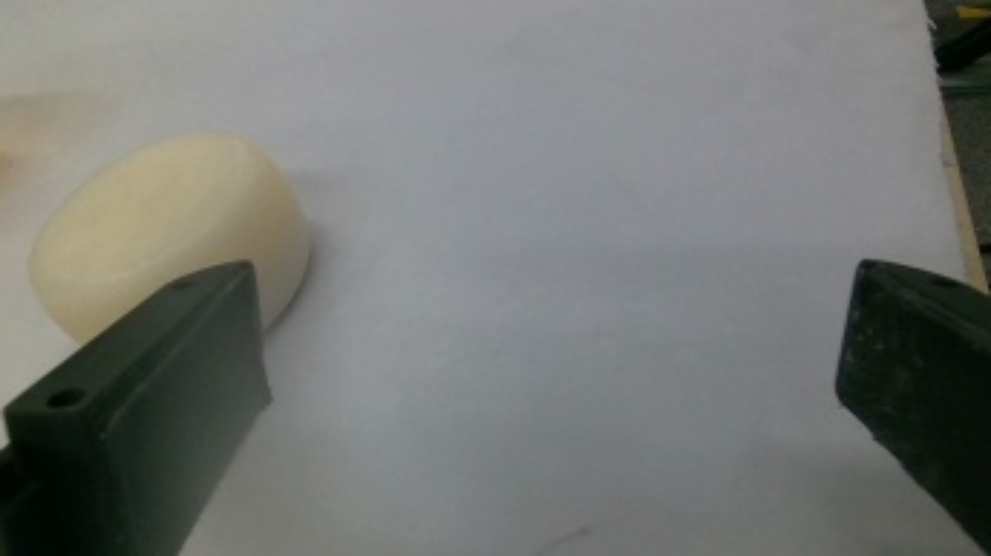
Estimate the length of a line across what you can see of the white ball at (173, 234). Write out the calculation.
Actual size ~ 6.6 cm
Endpoints: (36, 245), (303, 224)
Size in pixels = sqrt((303 - 36)**2 + (245 - 224)**2) = 268 px
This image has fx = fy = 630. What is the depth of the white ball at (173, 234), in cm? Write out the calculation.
Distance from the camera = focal length * actual size / size in pixels = 630 * 6.6 / 268 = 15.5 cm
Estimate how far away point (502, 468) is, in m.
0.128
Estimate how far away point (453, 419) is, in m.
0.138
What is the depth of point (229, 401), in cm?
8.2
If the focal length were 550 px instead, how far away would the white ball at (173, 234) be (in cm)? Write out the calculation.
Distance from the camera = focal length * actual size / size in pixels = 550 * 6.6 / 268 = 13.5 cm
